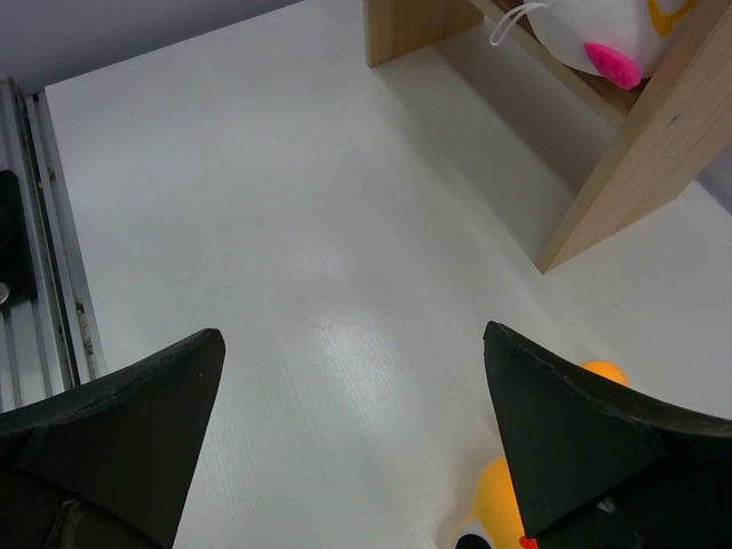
Which vertical edge of the frame is the closest one to the shelf board at (611, 102), right or left?
right
Should a person facing the camera turn left to look at the shelf board at (611, 102)?
yes
